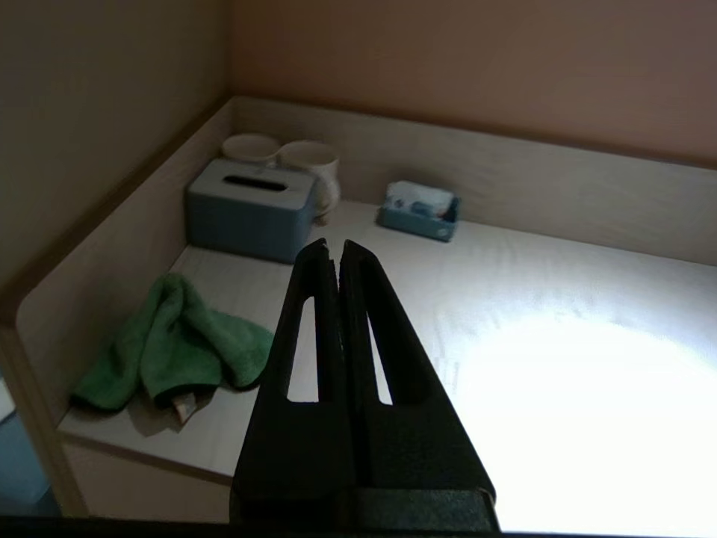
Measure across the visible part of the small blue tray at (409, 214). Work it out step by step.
Physical size ≈ 12.1 cm
Endpoints: (378, 211), (457, 220)
Size in pixels = √((457 - 378)² + (220 - 211)²) = 80 px
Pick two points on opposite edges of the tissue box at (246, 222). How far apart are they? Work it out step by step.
Physical size ≈ 13.0 cm
Endpoints: (241, 254), (256, 164)
Size in pixels = √((256 - 241)² + (254 - 164)²) = 91 px
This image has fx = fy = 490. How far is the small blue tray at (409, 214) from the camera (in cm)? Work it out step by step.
Depth = focal length · physical size / size in pixels = 490 · 12.1 / 80 = 74.1 cm
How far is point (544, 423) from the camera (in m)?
0.49
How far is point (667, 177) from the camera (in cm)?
69.2
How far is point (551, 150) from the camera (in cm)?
70.5
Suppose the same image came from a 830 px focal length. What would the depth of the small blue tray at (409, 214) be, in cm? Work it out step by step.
Depth = focal length · physical size / size in pixels = 830 · 12.1 / 80 = 125.5 cm
